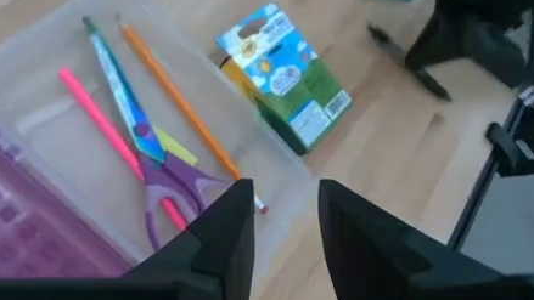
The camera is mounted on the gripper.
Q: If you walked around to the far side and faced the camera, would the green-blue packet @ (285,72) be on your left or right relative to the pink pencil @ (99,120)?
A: left
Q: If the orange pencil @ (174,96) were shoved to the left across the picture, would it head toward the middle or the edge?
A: the edge
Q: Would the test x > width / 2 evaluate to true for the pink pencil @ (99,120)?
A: no
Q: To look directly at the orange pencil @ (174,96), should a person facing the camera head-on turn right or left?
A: right
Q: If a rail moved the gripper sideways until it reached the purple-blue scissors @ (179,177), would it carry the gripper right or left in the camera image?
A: left
